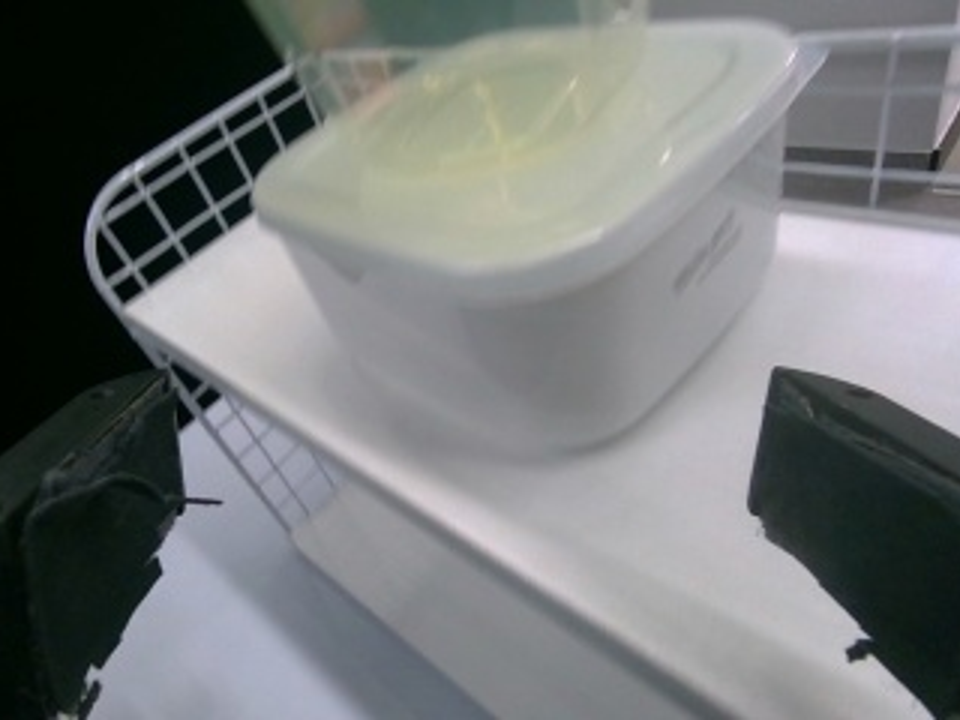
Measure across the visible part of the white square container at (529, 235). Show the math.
Actual size ≈ 13.8 cm
Edge pixels: (353, 356), (807, 58)
Apparent size = √((807 - 353)² + (356 - 58)²) = 543 px
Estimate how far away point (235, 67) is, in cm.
111.2
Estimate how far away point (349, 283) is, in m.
0.17
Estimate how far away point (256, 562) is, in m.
0.43
